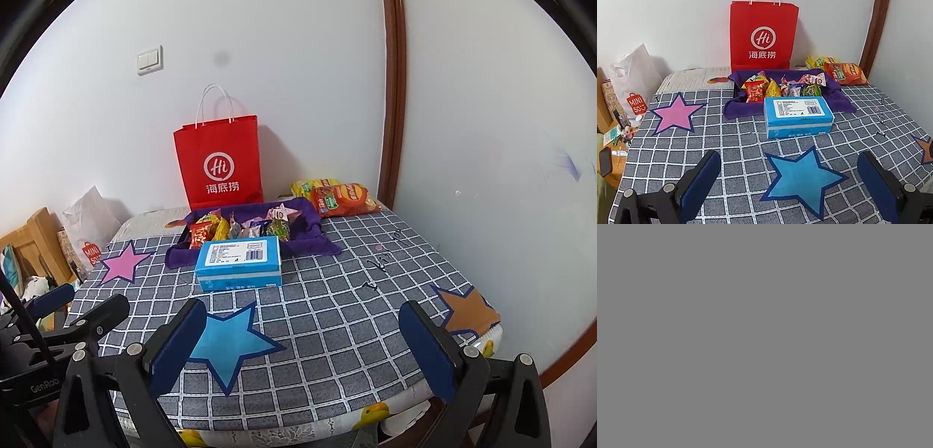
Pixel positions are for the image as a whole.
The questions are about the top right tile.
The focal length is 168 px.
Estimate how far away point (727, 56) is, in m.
0.649
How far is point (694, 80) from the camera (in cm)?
54.7
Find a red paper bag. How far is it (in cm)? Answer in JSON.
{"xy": [763, 35], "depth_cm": 52.8}
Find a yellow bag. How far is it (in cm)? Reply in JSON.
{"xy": [818, 61], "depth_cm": 68.4}
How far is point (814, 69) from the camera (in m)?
0.643
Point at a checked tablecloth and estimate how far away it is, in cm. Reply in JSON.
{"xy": [737, 147], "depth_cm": 34.4}
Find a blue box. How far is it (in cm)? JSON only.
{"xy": [798, 116], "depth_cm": 36.7}
